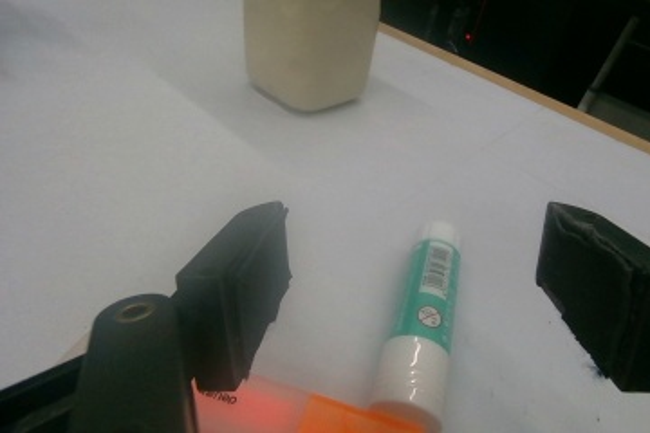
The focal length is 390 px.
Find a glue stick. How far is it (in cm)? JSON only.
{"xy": [410, 383], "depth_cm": 12.9}
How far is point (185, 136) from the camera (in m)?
0.252
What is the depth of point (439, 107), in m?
0.364
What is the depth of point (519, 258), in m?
0.224
